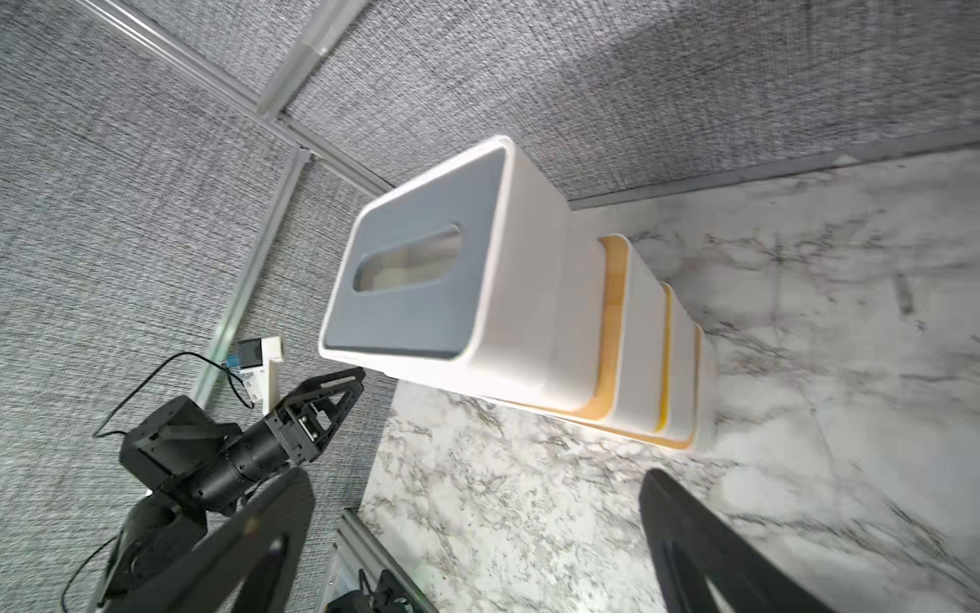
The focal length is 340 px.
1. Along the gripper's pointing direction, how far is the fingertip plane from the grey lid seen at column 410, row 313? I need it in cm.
Roughly 10.8 cm.
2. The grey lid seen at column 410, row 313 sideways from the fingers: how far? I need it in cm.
4.0 cm to the left to line up with the grey lid seen at column 410, row 313.
